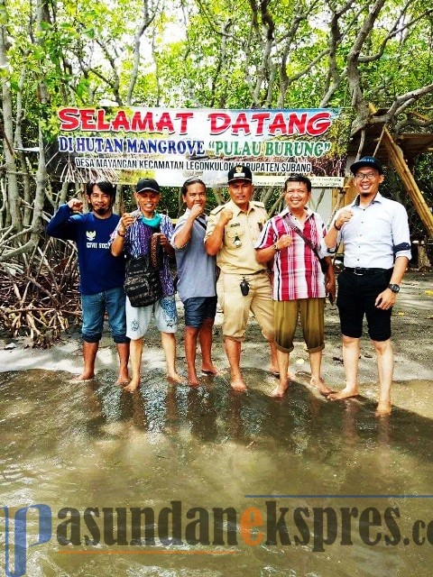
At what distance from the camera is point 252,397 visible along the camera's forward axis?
341 centimetres

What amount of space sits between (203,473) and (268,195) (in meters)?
4.88

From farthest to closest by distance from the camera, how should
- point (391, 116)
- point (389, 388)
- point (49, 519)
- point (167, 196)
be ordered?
point (167, 196) > point (391, 116) > point (389, 388) > point (49, 519)

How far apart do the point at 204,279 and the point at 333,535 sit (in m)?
2.07

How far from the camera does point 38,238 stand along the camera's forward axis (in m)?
5.75

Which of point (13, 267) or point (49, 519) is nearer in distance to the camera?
point (49, 519)

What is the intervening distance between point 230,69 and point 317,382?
350 inches

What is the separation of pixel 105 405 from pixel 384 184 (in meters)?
12.3

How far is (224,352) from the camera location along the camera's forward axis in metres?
4.60

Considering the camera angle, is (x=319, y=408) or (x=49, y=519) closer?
(x=49, y=519)

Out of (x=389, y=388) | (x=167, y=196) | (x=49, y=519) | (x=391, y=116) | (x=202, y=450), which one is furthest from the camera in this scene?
(x=167, y=196)

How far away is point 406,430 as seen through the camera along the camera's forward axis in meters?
2.85

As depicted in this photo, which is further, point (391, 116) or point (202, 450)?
point (391, 116)

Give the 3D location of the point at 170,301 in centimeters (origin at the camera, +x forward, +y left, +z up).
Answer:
(361, 38, -11)

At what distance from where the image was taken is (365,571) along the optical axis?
67.2 inches

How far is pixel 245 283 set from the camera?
134 inches

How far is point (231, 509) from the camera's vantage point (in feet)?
6.77

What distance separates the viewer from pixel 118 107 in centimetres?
519

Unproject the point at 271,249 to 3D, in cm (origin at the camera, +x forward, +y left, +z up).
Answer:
(322, -40, 29)

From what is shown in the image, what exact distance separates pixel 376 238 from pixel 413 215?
38.1ft

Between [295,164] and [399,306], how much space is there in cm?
278

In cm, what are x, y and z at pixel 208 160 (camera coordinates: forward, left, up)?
(556, 10, 162)

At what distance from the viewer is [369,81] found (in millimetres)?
10414
